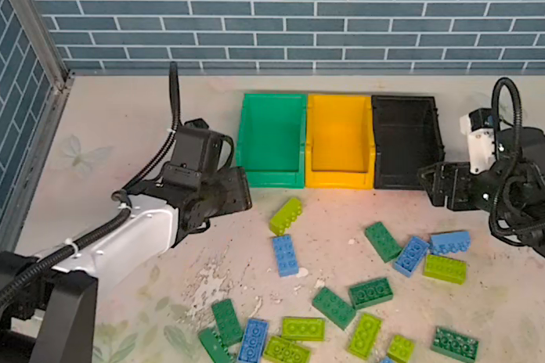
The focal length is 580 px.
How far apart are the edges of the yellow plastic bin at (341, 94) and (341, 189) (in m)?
0.192
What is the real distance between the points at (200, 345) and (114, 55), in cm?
65.9
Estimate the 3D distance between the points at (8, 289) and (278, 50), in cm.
85.6
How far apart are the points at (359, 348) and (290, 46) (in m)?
0.621
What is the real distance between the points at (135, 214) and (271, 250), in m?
0.398
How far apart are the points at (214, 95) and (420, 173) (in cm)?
50.3
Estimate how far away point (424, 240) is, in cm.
97.1
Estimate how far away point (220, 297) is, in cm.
92.2
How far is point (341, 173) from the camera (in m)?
1.022
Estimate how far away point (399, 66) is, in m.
1.263
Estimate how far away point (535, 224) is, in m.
0.672
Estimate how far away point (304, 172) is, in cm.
101.1
